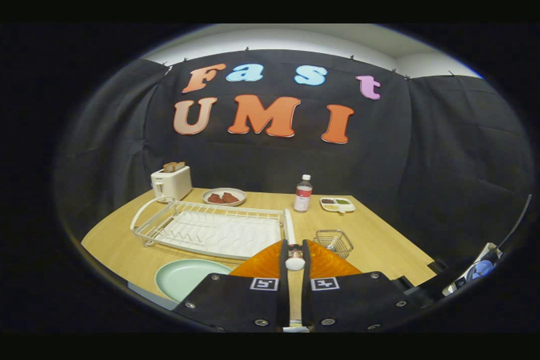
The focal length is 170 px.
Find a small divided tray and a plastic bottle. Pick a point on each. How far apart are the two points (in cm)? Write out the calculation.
Small divided tray: at (337, 204), depth ≈ 73.0 cm
Plastic bottle: at (303, 194), depth ≈ 61.6 cm
Offset in the image plane ≈ 17.4 cm
Depth offset = 73.0 - 61.6 = 11.4 cm
Total distance = sqrt(offset in the image plane^2 + depth offset^2) = sqrt(17.4^2 + 11.4^2) = 20.8 cm
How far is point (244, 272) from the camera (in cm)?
8.4
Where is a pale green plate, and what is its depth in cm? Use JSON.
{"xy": [185, 276], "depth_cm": 24.2}
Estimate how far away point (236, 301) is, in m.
0.052
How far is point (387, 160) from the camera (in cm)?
87.6
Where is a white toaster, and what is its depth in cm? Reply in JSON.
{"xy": [171, 182], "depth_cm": 55.1}
